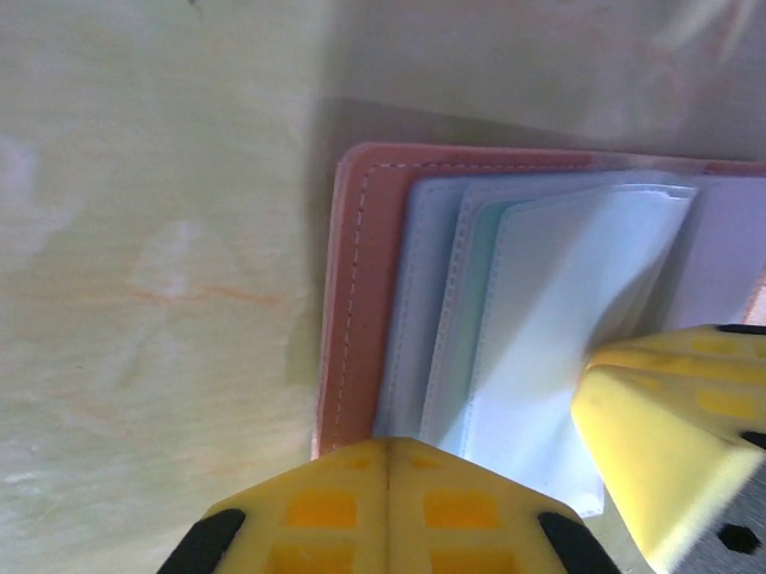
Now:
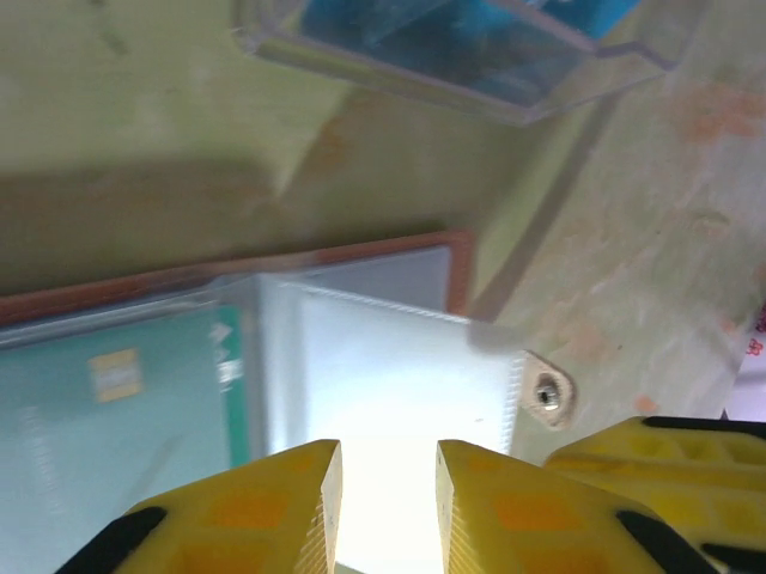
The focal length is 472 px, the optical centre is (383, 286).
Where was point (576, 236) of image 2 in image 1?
out of view
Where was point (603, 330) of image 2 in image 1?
out of view
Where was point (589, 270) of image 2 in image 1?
out of view
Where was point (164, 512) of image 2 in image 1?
on the gripper
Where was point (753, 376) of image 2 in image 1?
out of view
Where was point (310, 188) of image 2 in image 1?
[698, 67]
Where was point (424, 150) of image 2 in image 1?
out of view
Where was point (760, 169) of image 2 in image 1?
out of view
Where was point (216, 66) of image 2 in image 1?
out of view
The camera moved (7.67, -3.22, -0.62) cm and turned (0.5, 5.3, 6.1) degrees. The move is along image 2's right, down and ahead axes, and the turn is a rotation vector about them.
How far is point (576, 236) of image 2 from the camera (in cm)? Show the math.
Match in image 1: out of view, so can't triangulate
Depth by eye ≈ 21.3 cm
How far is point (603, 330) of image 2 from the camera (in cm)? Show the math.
Match in image 1: out of view, so can't triangulate
Depth by eye ≈ 26.5 cm
